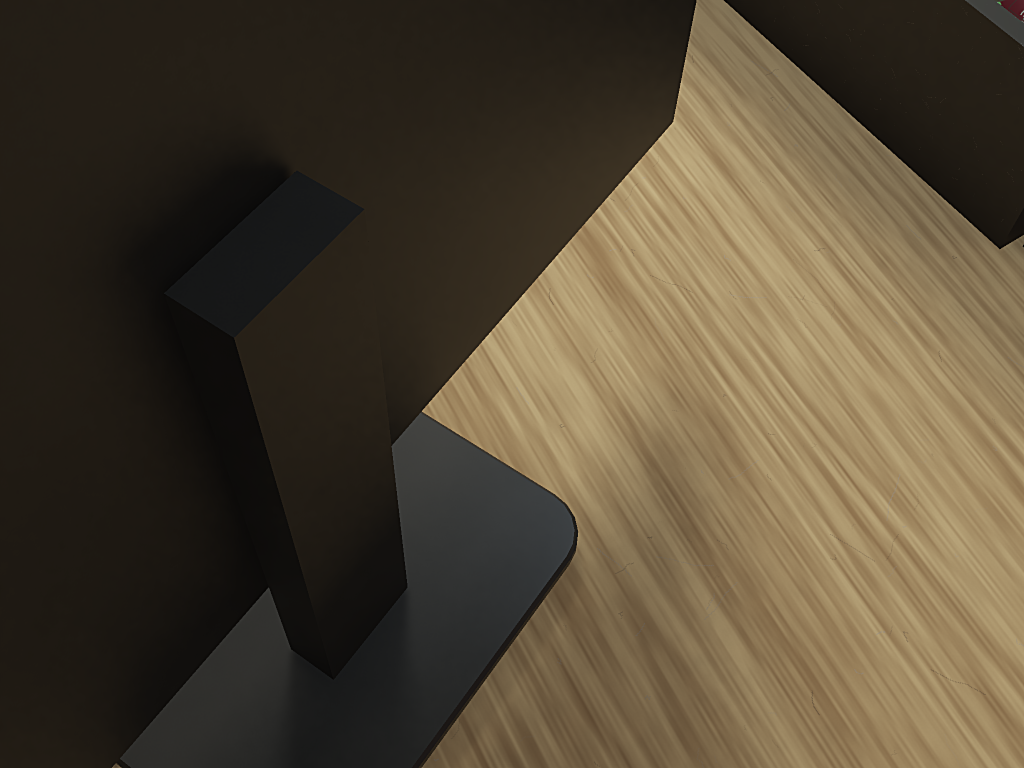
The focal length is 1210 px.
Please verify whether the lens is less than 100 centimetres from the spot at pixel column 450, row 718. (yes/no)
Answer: Yes.
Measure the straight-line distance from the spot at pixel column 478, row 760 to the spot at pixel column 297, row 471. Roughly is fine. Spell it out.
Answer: Twenty-one centimetres.
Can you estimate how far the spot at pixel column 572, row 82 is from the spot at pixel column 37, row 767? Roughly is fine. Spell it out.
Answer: Thirty-three centimetres.
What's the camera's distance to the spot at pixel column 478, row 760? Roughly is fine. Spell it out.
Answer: Fifty-four centimetres.
